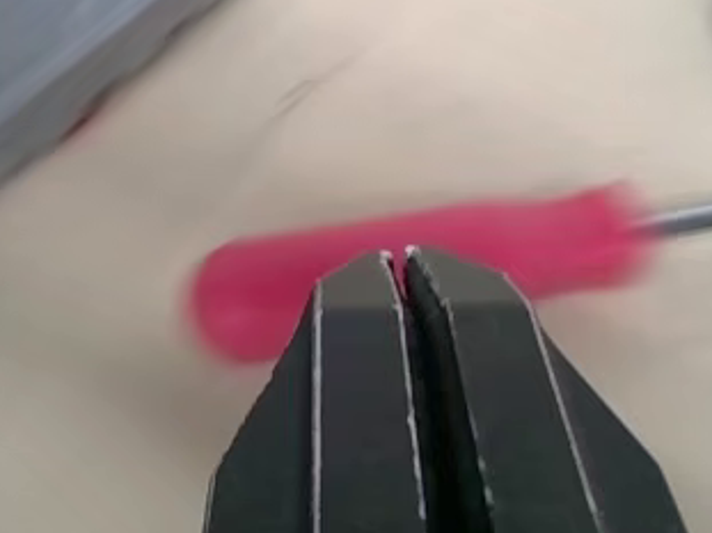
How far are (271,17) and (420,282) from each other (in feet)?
0.50

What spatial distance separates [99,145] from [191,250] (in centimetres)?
3.6

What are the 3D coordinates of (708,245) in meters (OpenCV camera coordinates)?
(0.071, -0.004, 0.184)

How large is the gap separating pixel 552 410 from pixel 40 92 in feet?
0.48

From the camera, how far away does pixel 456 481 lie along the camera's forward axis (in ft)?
0.21

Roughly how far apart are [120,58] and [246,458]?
15.3 cm

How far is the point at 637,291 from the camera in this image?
0.18 meters

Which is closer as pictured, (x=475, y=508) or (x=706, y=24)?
(x=475, y=508)

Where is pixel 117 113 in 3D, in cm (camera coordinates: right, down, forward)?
(-5.4, -3.5, 19.9)

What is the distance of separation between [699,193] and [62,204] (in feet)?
0.44

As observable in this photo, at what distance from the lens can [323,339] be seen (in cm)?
7.3

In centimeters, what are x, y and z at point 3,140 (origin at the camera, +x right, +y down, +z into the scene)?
(-7.3, -2.6, 17.9)

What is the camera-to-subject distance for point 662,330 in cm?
17.4

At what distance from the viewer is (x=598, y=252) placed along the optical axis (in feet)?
0.58

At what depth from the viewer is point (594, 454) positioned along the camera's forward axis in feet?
0.21

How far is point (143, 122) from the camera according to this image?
0.20 m

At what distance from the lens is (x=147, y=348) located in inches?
6.55

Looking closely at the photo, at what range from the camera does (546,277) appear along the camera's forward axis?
0.17 meters

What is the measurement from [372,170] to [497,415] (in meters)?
0.13
